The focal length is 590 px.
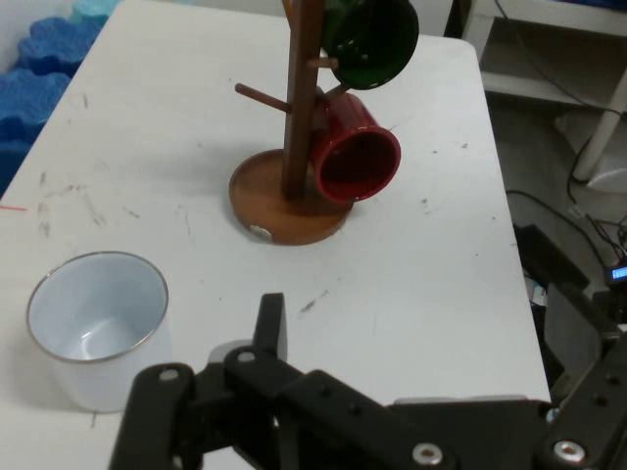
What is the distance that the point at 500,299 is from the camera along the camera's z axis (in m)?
0.640

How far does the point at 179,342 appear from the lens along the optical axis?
56.5 centimetres

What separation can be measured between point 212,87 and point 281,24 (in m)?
0.212

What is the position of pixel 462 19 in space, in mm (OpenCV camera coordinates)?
(417, -605, 1677)

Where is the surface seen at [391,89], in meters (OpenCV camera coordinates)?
(0.116, -0.218, 0.891)

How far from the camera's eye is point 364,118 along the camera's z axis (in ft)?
2.011

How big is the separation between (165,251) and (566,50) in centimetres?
140.5

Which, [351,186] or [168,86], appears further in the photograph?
[168,86]

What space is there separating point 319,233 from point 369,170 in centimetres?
9.5

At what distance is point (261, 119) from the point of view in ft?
2.657

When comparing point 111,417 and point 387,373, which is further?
point 387,373

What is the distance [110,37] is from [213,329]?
0.548 meters

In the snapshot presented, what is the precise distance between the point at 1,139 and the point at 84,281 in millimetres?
410

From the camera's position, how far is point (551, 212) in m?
1.505

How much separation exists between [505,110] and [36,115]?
1.367m

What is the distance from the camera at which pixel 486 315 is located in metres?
0.623

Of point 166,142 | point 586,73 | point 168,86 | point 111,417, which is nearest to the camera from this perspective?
point 111,417

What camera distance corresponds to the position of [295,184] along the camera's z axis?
67.3 centimetres

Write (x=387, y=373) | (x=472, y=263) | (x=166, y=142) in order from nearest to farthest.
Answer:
(x=387, y=373) → (x=472, y=263) → (x=166, y=142)

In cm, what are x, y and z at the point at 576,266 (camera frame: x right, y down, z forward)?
(59.1, 7.4, 134.8)

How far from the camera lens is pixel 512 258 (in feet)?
2.238

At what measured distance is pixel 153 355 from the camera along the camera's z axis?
1.581ft

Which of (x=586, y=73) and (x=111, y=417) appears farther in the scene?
(x=586, y=73)
